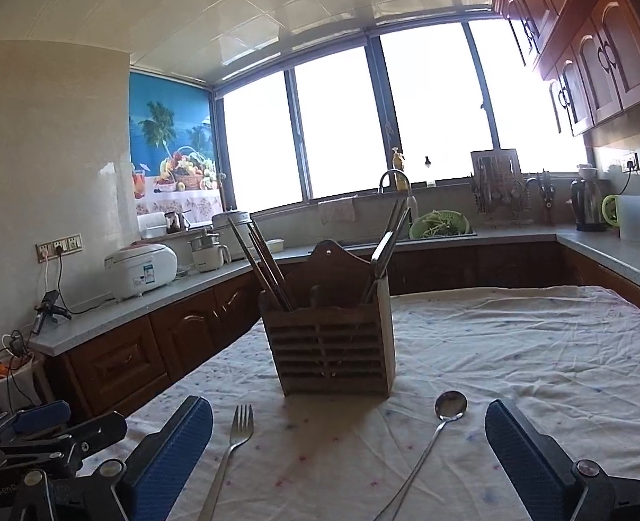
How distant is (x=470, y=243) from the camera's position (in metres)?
1.230

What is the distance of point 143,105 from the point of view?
5.815 ft

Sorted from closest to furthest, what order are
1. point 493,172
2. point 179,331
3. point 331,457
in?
point 331,457
point 179,331
point 493,172

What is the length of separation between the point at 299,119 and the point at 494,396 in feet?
7.587

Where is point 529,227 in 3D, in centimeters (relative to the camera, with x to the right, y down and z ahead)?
(99.1, -19.0, 132.9)

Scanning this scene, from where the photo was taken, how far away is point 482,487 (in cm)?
18.2

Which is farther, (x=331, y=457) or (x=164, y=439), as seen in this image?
(x=331, y=457)

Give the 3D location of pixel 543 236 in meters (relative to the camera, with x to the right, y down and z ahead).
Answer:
(0.887, -0.124, 1.089)

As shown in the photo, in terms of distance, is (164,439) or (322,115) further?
(322,115)

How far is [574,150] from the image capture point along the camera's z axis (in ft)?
4.862

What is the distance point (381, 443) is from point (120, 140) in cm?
193.6

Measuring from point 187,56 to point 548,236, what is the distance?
2.417m

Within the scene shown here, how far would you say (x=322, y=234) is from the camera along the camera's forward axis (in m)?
2.095

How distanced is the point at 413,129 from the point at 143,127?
1.744m

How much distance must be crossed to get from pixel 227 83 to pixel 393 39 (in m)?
1.363

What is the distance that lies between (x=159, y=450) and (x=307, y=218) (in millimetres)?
2086

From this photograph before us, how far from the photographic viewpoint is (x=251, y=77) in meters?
2.281

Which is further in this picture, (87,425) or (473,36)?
(473,36)

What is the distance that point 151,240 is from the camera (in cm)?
168.7

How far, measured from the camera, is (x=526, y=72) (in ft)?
4.571

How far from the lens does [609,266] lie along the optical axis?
0.579 metres

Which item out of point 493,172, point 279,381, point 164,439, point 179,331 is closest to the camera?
point 164,439

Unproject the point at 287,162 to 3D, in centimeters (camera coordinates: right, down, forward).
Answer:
(-24.3, -73.1, 234.4)
